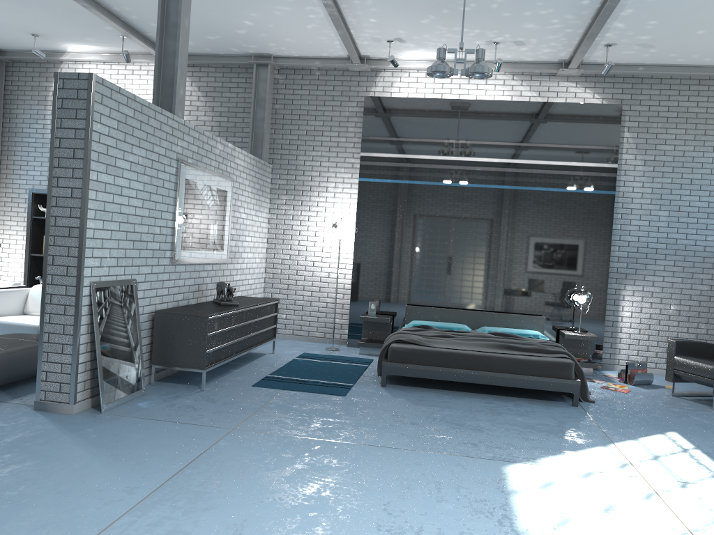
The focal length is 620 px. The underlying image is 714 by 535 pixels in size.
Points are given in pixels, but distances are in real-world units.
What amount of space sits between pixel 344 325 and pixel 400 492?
17.5ft

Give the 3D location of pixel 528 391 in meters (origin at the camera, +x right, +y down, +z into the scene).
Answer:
(1.81, 1.31, 6.52)

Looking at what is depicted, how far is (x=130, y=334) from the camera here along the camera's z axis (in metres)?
5.13

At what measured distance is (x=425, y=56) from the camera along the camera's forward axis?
8.24 m

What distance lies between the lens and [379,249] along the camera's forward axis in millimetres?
8552

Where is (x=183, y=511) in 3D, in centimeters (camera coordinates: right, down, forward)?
(-86, 121, 305)

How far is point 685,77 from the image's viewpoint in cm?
806

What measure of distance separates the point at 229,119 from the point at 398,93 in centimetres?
248

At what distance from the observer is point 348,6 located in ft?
22.1

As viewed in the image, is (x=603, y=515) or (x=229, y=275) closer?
(x=603, y=515)

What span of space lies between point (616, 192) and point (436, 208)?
2378 mm

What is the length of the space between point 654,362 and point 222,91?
7073mm

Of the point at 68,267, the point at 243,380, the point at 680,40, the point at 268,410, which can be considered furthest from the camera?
the point at 680,40

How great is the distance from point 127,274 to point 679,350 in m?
5.76

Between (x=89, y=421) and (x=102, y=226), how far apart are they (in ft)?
4.76

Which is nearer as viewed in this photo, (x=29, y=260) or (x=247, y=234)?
(x=247, y=234)

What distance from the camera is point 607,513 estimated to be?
3.41 meters

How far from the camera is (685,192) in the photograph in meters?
8.08

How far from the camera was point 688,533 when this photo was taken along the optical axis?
3217mm

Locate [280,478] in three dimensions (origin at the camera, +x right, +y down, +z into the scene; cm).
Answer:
(-44, 122, 358)

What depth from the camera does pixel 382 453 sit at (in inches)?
164

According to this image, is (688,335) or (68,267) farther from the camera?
(688,335)

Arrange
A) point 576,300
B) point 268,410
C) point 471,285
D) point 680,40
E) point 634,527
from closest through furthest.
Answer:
point 634,527 → point 268,410 → point 680,40 → point 576,300 → point 471,285
